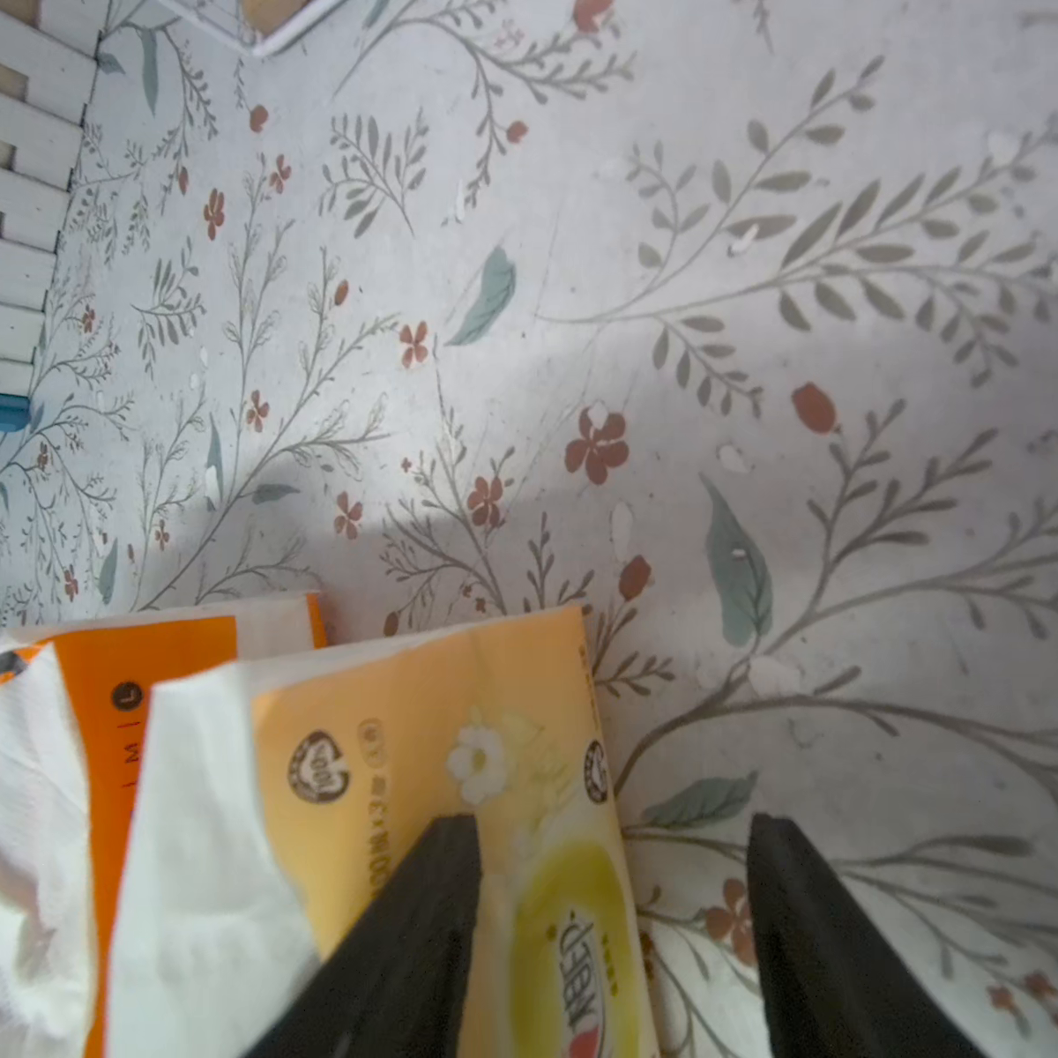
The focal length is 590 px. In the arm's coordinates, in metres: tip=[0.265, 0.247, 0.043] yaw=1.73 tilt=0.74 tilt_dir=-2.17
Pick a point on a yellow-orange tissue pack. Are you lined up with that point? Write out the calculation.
Yellow-orange tissue pack: pixel (309, 758)
Where the gripper would land if it went straight down: (700, 785)
Error right in the image ≈ -0.026 m
Error up in the image ≈ 0.019 m
Image right, in the arm's axes = (cos(yaw), sin(yaw)) = (cos(1.73), sin(1.73)) = (-0.159, 0.987)
Image up, in the arm's axes = (-sin(yaw), cos(yaw)) = (-0.987, -0.159)
Move = error right × image right + error up × image up = -0.026 × (-0.159, 0.987) + 0.019 × (-0.987, -0.159) = (-0.015, -0.029) m
Target = tip + move = (0.265, 0.247) + (-0.015, -0.029) = (0.250, 0.218) m
Length of the move = √((-0.015)² + (-0.029)²) = 0.033 m
Lined up (within 0.02 m)? 0.033 ≥ 0.02, so no
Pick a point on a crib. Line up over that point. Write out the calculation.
Crib: pixel (38, 130)
Where the gripper would land if it went straight down: (700, 785)
Error right in the image ≈ -0.345 m
Error up in the image ≈ 0.230 m
Image right, in the arm's axes = (cos(yaw), sin(yaw)) = (cos(1.73), sin(1.73)) = (-0.159, 0.987)
Image up, in the arm's axes = (-sin(yaw), cos(yaw)) = (-0.987, -0.159)
Move = error right × image right + error up × image up = -0.345 × (-0.159, 0.987) + 0.230 × (-0.987, -0.159) = (-0.172, -0.377) m
Target = tip + move = (0.265, 0.247) + (-0.172, -0.377) = (0.093, -0.130) m
Length of the move = √((-0.172)² + (-0.377)²) = 0.414 m
Lined up already (within 0.02 m)? 0.414 ≥ 0.02, so no
